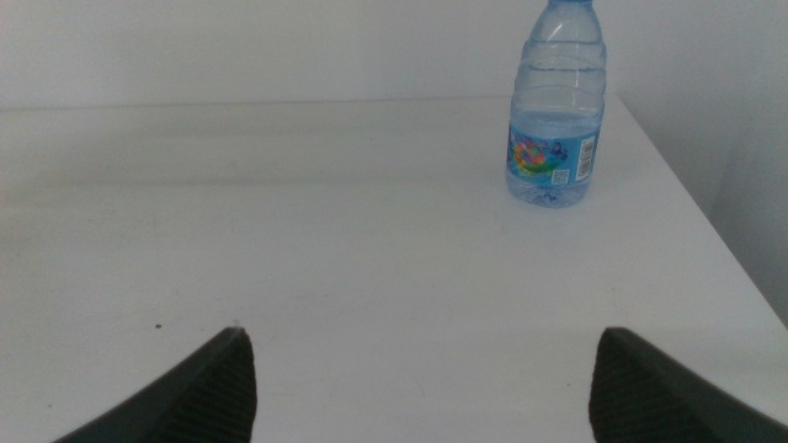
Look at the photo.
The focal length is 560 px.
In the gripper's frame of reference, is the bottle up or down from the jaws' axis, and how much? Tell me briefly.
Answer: About 0.7 centimeters up.
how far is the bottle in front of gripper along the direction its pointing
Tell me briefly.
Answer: Still 29.6 centimeters.
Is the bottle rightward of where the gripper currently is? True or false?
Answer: true
